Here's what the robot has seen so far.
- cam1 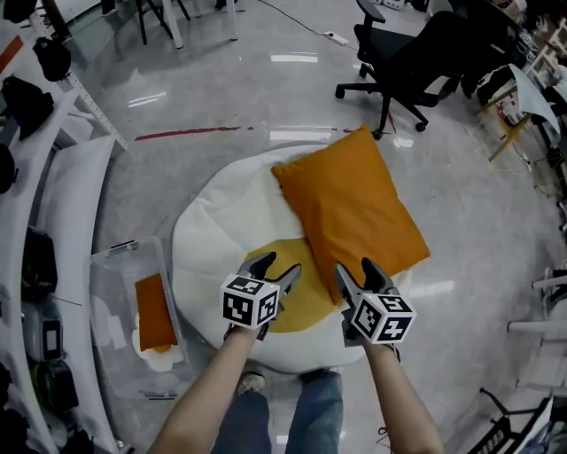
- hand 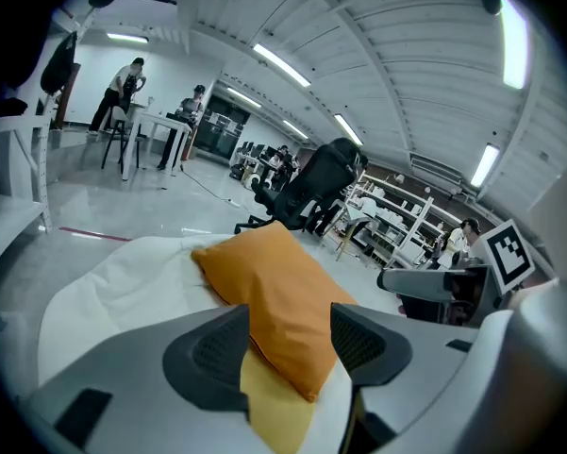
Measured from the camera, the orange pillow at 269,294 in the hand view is 0.34m away.
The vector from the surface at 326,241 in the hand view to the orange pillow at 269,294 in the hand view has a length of 2.30m.
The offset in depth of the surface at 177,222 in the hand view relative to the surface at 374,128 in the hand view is -1.76m.
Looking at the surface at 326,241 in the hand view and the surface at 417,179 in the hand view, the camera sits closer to the surface at 326,241 in the hand view.
